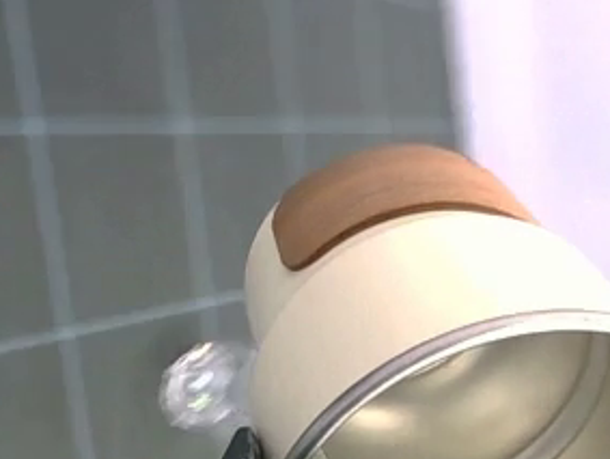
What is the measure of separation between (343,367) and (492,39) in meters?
0.77

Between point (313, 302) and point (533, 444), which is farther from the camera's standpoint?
point (533, 444)

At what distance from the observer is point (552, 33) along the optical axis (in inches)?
31.67

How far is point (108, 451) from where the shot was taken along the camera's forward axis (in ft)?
1.52

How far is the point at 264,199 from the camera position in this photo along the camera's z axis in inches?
22.95

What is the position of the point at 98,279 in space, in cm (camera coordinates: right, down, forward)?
(-11.5, 2.8, 46.9)

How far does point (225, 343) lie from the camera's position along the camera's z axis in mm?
540

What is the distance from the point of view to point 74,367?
0.45 metres

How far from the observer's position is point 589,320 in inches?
4.42

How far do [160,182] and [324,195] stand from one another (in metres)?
0.36

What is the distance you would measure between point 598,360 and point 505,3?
71.4 cm

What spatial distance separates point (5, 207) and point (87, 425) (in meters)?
0.12

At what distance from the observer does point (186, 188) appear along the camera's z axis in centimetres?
52.9

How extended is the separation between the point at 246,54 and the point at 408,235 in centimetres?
46.4

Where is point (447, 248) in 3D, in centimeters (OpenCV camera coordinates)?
(2.2, 0.3, 13.2)

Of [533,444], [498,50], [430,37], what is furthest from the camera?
[498,50]

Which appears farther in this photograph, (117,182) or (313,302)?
(117,182)

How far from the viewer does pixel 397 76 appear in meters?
0.72

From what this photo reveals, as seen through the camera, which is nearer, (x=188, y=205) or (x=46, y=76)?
(x=46, y=76)

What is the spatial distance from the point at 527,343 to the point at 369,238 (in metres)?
0.06

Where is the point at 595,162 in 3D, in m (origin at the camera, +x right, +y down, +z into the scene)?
(0.266, -0.060, 0.790)

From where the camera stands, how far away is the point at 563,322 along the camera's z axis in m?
0.11

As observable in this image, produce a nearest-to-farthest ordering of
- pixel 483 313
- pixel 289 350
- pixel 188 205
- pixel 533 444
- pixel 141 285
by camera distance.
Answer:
pixel 483 313 < pixel 289 350 < pixel 533 444 < pixel 141 285 < pixel 188 205
